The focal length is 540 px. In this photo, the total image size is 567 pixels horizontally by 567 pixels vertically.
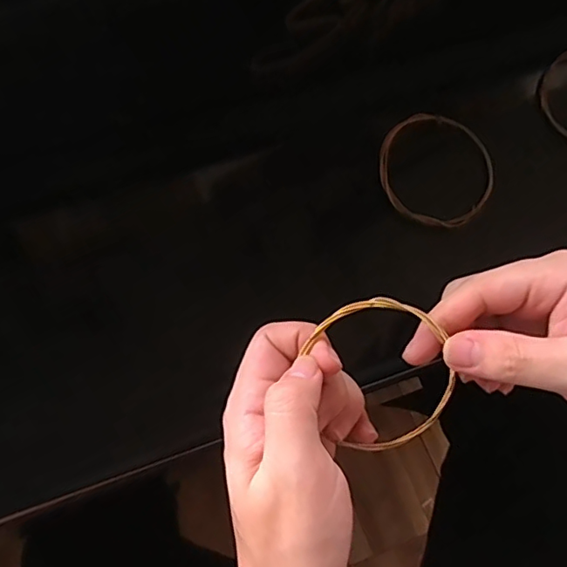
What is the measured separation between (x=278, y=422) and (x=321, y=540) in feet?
0.148

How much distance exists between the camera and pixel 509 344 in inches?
8.80

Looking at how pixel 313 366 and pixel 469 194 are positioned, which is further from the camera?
pixel 469 194

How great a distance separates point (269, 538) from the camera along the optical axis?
20.3 cm

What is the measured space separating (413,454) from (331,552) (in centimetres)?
87.3

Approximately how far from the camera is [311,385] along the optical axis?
0.218 metres

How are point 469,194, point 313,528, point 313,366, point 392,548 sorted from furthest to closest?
point 392,548 → point 469,194 → point 313,366 → point 313,528

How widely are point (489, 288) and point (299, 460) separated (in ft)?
0.359

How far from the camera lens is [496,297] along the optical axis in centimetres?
23.3

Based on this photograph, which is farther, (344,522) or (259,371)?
(259,371)

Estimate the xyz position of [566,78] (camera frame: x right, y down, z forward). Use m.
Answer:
(0.185, -0.134, 0.353)

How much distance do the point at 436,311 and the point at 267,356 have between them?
0.254 ft

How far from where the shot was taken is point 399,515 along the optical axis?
3.221 feet

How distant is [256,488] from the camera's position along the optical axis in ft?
0.678

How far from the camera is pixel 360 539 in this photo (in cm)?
96.8

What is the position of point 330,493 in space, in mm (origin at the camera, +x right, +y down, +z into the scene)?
(18, 80, 205)

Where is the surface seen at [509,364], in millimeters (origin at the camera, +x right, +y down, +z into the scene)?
(93, 33, 221)

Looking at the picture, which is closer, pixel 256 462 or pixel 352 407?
pixel 256 462

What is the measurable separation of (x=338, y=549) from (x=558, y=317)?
13.3 centimetres

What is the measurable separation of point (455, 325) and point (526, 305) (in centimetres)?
3.1

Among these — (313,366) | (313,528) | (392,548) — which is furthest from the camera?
(392,548)

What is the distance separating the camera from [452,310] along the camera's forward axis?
0.237 m

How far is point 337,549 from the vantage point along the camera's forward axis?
205 mm
